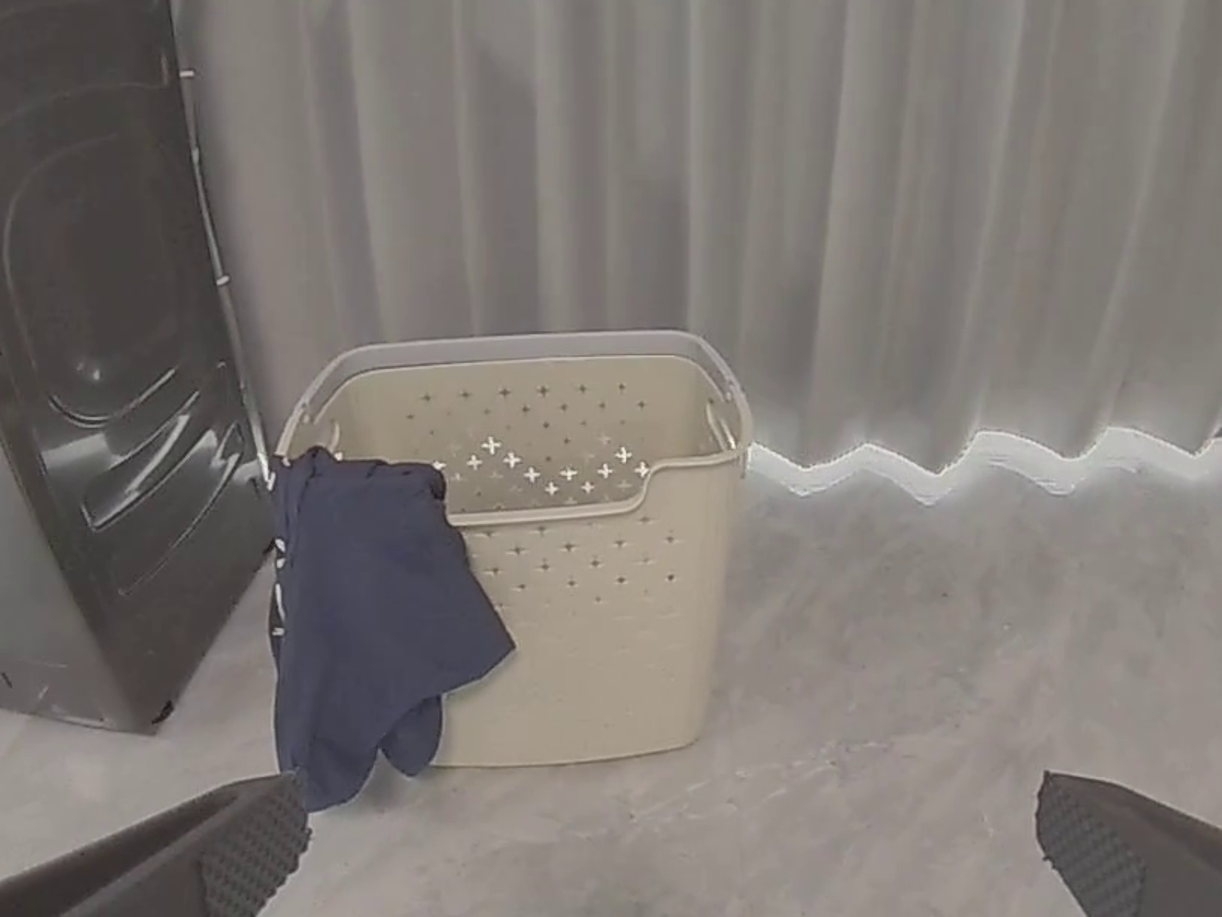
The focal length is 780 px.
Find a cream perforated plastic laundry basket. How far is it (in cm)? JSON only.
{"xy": [595, 460], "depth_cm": 83.8}
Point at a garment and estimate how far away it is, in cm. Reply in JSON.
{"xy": [384, 628], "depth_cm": 53.9}
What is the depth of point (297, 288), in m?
1.071
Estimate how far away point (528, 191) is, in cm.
100.1
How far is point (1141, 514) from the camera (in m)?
1.081
